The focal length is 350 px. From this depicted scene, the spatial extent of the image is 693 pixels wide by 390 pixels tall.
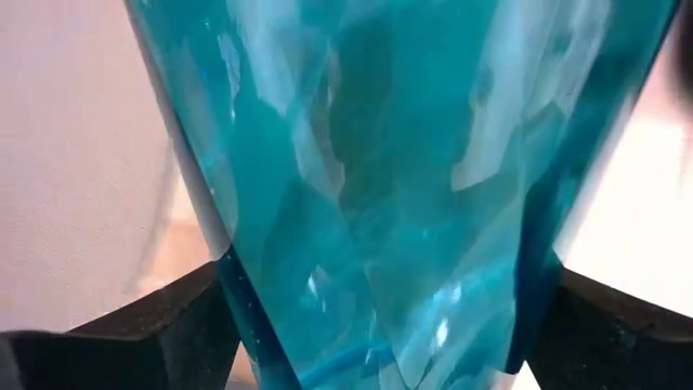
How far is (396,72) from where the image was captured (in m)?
0.12

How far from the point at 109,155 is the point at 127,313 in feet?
0.29

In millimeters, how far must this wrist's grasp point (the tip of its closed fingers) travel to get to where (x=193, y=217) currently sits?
75

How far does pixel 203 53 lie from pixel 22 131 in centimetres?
7.5

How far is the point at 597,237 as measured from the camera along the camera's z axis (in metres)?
0.14

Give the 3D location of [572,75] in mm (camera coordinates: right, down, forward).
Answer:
(82, -44, 125)

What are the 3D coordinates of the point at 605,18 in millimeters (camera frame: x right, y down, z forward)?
(89, -61, 119)

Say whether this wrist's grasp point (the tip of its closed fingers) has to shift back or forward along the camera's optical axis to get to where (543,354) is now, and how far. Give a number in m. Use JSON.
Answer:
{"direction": "back", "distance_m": 0.027}

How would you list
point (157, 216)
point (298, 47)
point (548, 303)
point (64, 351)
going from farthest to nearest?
point (157, 216), point (298, 47), point (548, 303), point (64, 351)

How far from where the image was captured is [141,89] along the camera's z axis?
4.86 inches

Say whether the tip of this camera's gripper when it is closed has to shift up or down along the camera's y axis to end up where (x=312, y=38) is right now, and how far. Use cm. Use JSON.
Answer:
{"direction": "up", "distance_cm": 7.0}

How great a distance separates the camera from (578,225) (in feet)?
0.46

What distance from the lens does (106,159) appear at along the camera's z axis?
0.13 metres

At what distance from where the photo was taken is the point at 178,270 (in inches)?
5.62

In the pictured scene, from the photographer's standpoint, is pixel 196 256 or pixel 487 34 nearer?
pixel 487 34

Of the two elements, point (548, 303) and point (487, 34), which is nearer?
point (548, 303)

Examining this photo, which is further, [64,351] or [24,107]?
[24,107]

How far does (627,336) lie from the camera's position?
60mm

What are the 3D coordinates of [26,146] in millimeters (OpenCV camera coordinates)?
(-116, -19, 128)

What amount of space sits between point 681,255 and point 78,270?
248 mm

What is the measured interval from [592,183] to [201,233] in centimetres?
15.4

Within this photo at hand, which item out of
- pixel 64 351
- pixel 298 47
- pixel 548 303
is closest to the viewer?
pixel 64 351

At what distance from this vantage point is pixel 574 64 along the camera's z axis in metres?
0.12

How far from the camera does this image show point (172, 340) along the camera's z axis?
6.3cm

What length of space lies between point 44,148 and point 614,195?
21.8cm

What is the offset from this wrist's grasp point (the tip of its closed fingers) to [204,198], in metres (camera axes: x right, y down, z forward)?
(-0.064, -0.018, 0.025)

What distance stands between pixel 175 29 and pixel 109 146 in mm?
50
